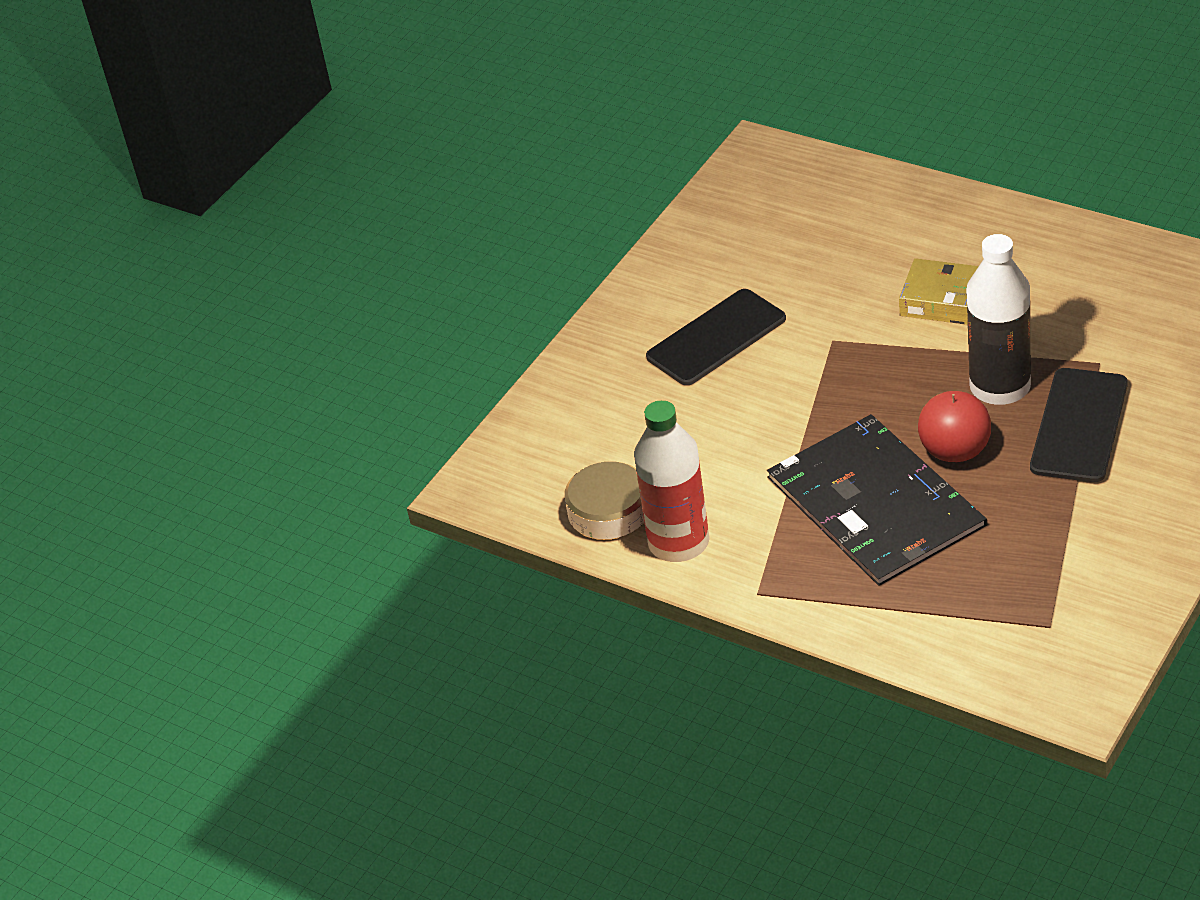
**The phone at 1079,425 from the book at 876,499, distance?**
distance from the phone at 1079,425 to the book at 876,499 is roughly 0.2 m

**How far does the spot at pixel 911,304 sit from the can at 604,501?**
The can at 604,501 and the spot at pixel 911,304 sit about 0.4 m from each other.

**What is the distance between the camera and the phone at 1079,425?**
The camera is separated from the phone at 1079,425 by 2.6 m.

**Depth to the book at 876,499, please.**
The image puts the book at 876,499 at a depth of 2.6 m.

